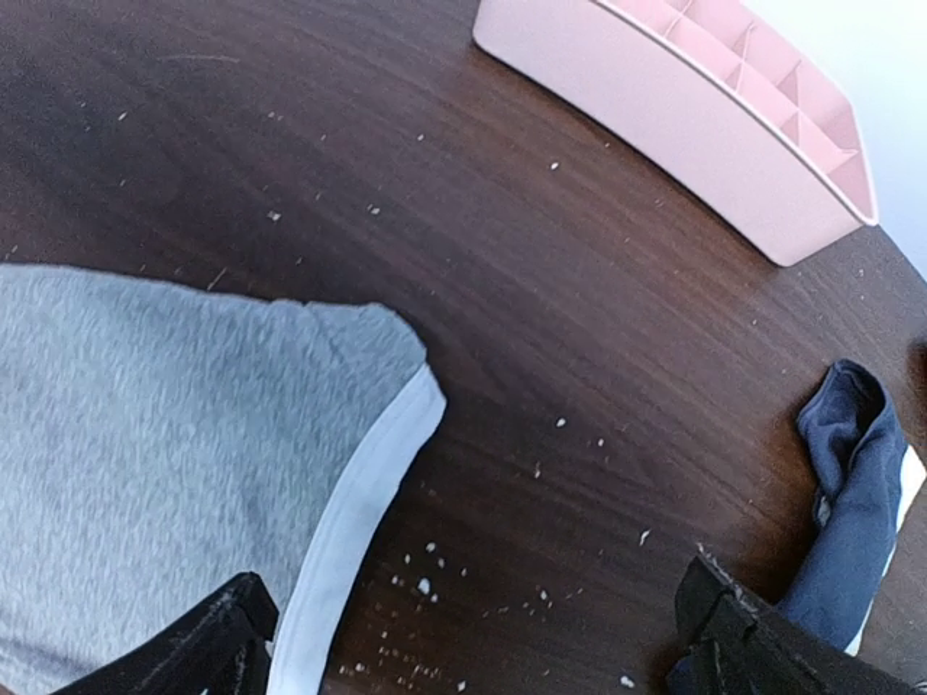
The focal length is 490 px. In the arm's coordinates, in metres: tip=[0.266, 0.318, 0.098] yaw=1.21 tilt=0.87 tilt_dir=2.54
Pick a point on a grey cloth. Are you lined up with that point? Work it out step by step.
Grey cloth: pixel (181, 426)
Spot straight below the gripper: (414, 581)
Error right in the picture ≈ -0.091 m
Error up in the picture ≈ 0.050 m
Picture right, in the arm's axes = (cos(yaw), sin(yaw)) = (cos(1.21), sin(1.21)) = (0.353, 0.936)
Picture up, in the arm's axes = (-sin(yaw), cos(yaw)) = (-0.936, 0.353)
Move = error right · picture right + error up · picture up = -0.091 · (0.353, 0.936) + 0.050 · (-0.936, 0.353) = (-0.079, -0.068) m
New position = tip + move = (0.266, 0.318) + (-0.079, -0.068) = (0.187, 0.250) m
Length of the move = √((-0.079)² + (-0.068)²) = 0.104 m
Lined up (within 0.02 m)? 0.104 ≥ 0.02, so no
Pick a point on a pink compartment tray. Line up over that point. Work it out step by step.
Pink compartment tray: pixel (693, 80)
Spot straight below the gripper: (414, 581)
Error right in the picture ≈ 0.134 m
Error up in the picture ≈ 0.244 m
Picture right, in the arm's axes = (cos(yaw), sin(yaw)) = (cos(1.21), sin(1.21)) = (0.353, 0.936)
Picture up, in the arm's axes = (-sin(yaw), cos(yaw)) = (-0.936, 0.353)
Move = error right · picture right + error up · picture up = 0.134 · (0.353, 0.936) + 0.244 · (-0.936, 0.353) = (-0.181, 0.212) m
New position = tip + move = (0.266, 0.318) + (-0.181, 0.212) = (0.085, 0.530) m
Length of the move = √((-0.181)² + 0.212²) = 0.279 m
Lined up before the move (within 0.02 m)? 0.279 ≥ 0.02, so no
